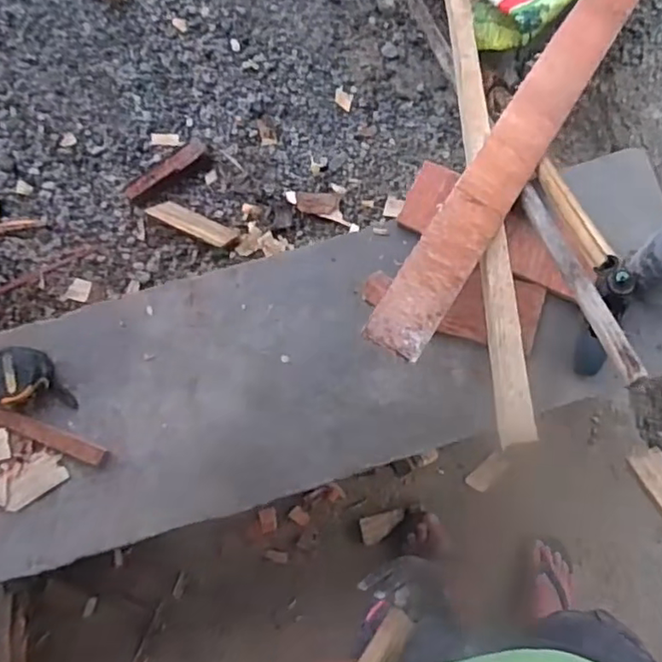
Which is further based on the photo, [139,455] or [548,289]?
[139,455]

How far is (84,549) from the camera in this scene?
2.950ft

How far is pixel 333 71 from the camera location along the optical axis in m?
1.385

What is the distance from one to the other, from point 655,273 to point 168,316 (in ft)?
2.254

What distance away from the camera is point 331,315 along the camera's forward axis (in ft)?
2.919

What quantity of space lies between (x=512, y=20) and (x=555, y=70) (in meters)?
0.250

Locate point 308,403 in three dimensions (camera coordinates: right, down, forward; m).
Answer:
(-0.026, 0.102, 0.872)

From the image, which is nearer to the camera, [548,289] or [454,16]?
[548,289]

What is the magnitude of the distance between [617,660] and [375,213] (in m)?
1.000

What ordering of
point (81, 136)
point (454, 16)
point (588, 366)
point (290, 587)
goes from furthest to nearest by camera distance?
point (81, 136)
point (290, 587)
point (454, 16)
point (588, 366)

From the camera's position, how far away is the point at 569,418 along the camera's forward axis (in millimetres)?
1223

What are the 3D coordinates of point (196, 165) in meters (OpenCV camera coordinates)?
(-0.277, -0.359, 1.380)

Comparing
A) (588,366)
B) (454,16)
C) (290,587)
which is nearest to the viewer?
(588,366)

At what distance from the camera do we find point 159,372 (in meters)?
0.937

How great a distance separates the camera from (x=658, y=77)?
1222mm

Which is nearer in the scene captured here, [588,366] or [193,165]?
[588,366]

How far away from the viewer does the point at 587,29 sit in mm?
990

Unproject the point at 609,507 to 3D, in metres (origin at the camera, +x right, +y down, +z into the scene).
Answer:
(0.584, 0.369, 1.194)

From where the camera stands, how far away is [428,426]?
2.780 ft

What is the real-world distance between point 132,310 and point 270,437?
28.3 centimetres

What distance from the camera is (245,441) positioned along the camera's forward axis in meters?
0.886

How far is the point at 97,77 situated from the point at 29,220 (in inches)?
13.69

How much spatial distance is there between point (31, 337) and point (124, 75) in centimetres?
72.3
